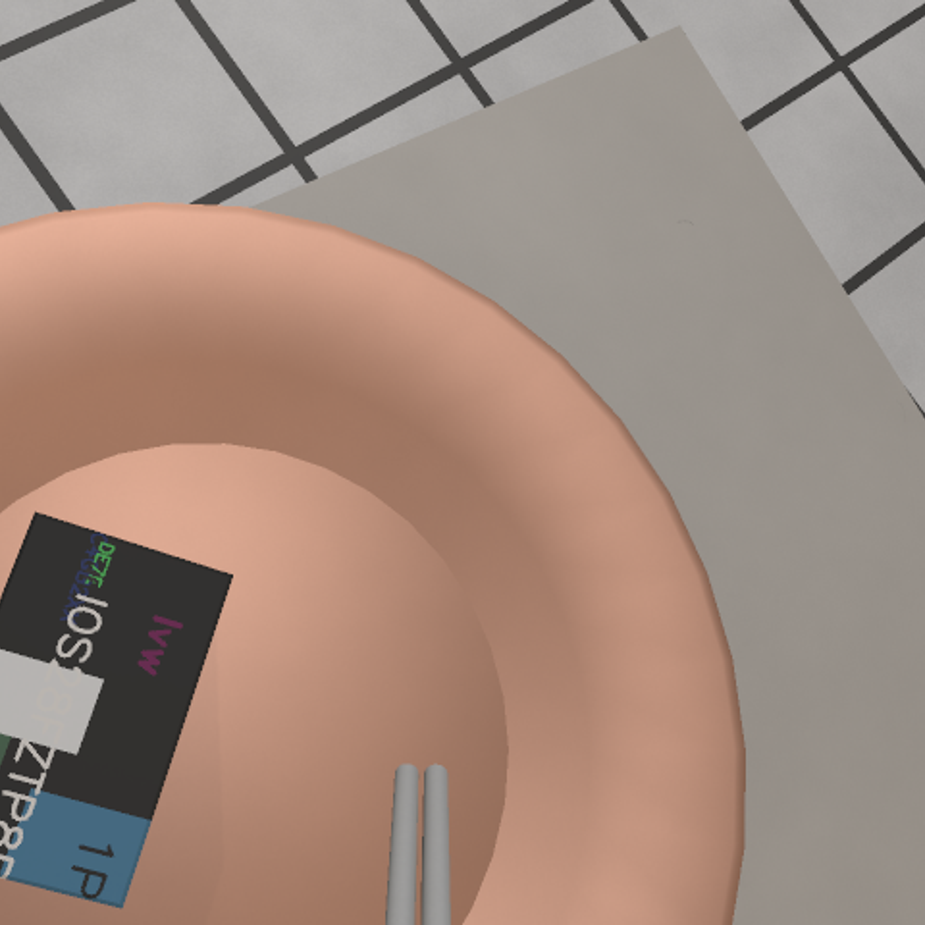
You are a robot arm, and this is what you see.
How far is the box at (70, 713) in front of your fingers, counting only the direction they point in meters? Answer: roughly 0.047 m
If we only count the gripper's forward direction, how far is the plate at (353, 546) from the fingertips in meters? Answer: roughly 0.119 m
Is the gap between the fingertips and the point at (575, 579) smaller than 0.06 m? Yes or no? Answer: no
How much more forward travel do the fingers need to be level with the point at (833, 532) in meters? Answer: roughly 0.161 m
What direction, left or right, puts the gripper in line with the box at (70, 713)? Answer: left
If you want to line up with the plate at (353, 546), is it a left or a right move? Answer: left
